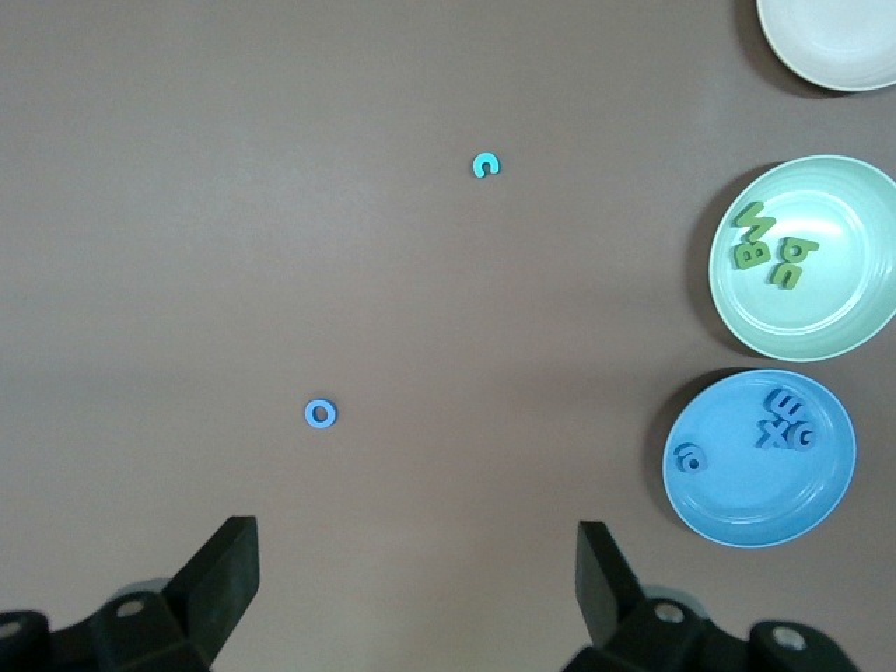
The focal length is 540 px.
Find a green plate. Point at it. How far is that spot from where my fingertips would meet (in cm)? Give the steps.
Where the fingertips would meet: at (418, 547), depth ≈ 16.4 cm
Green plate: at (804, 244), depth ≈ 53.2 cm
Forward = object depth − fingertip depth = 53.2 − 16.4 = 36.8 cm
Right of the fingertips ≈ 35.9 cm
Down from the fingertips ≈ -15.9 cm
Total distance = √(forward² + right² + down²) = √(36.8² + 35.9² + (-15.9)²) = 53.8 cm
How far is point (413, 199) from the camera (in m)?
0.544
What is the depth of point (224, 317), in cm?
57.1
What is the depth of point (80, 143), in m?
0.542
